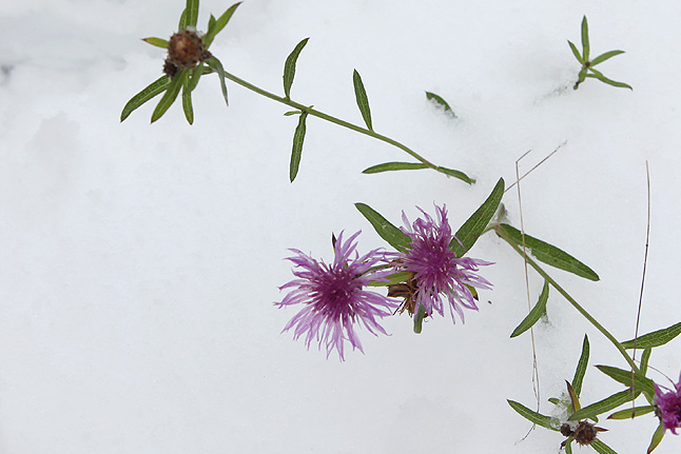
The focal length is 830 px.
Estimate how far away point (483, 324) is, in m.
0.408
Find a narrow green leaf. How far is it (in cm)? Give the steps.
Pixel: (551, 255)
Opposite edges: (500, 225), (599, 279)
Span in the image = √((599 - 500)² + (279 - 225)²) = 113 px
Actual span ≈ 4.8 cm
Distance from the camera = focal length × actual span / span in the image = 830 × 4.8 / 113 = 35.3 cm
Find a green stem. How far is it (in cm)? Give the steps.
Pixel: (331, 119)
Opposite edges: (226, 75), (439, 168)
Span in the image = √((439 - 226)² + (168 - 75)²) = 232 px
Actual span ≈ 9.3 cm
Distance from the camera = focal length × actual span / span in the image = 830 × 9.3 / 232 = 33.3 cm
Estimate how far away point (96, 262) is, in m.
0.420
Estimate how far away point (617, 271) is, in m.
0.405
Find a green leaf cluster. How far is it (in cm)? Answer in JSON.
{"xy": [192, 74], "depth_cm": 30.4}
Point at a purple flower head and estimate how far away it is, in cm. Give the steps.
Pixel: (336, 296)
Opposite edges: (296, 338), (380, 250)
Span in the image = √((380 - 296)² + (338 - 250)²) = 122 px
Actual span ≈ 4.8 cm
Distance from the camera = focal length × actual span / span in the image = 830 × 4.8 / 122 = 32.7 cm
